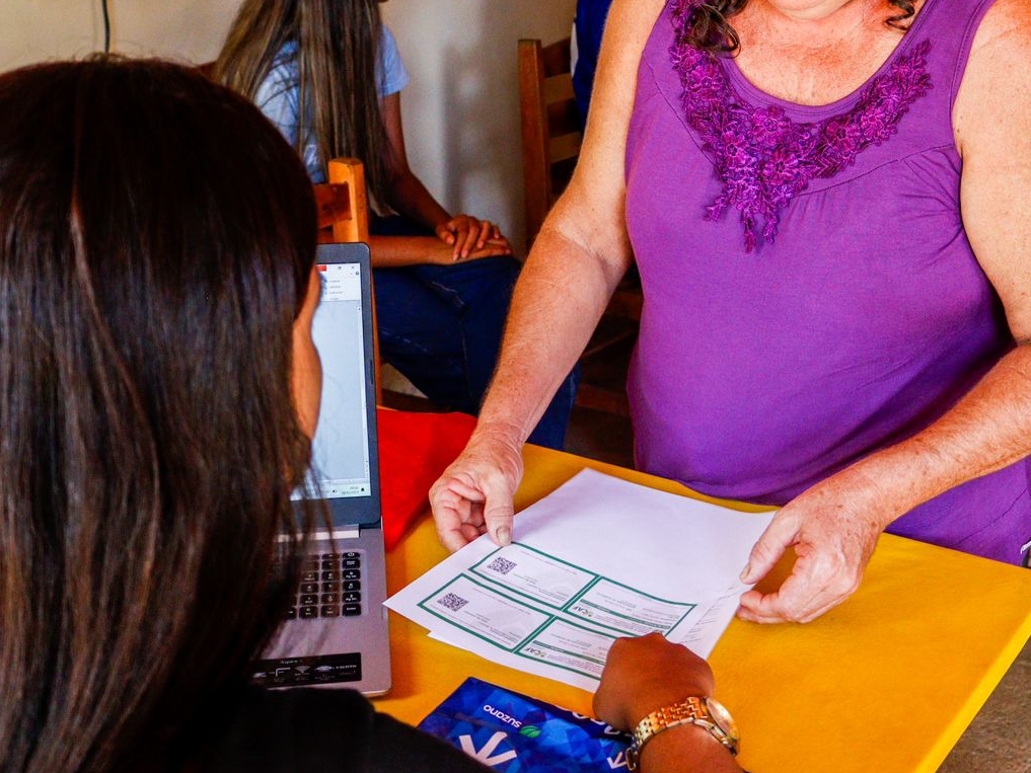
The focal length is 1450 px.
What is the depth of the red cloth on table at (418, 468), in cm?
155.9
